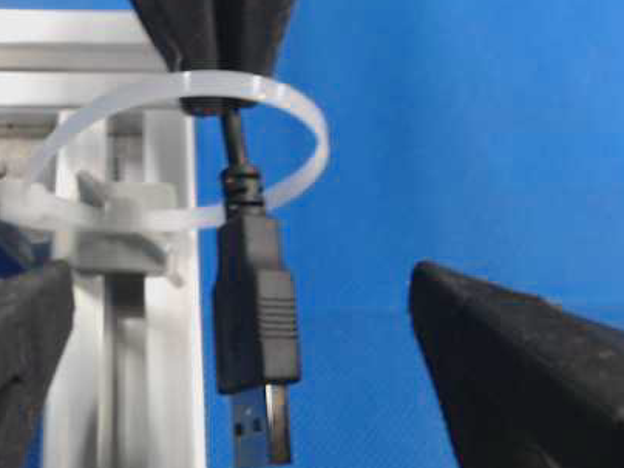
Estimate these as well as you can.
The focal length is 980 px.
### whether point (379, 198) is farther from the viewer than the silver grooved aluminium frame bar seen at (125, 410)
yes

### Is it point (22, 138) or point (232, 79) that's farther from the camera?
point (22, 138)

### I want to know how far point (508, 119) is from the camera. (Unit: cm) Number only.
26.4

### Has point (44, 61) got more than 30 centimeters of space between it and the camera?
no

### I want to know how far point (102, 272) is from the camera. (Unit: cm) Number only.
18.8

### what is distance of point (413, 206) to the camera
(Unit: cm) Number only.
24.4

### How far is point (102, 272) from the silver grooved aluminium frame bar seen at (125, 410)? (Unit: cm) Number only.
2.7

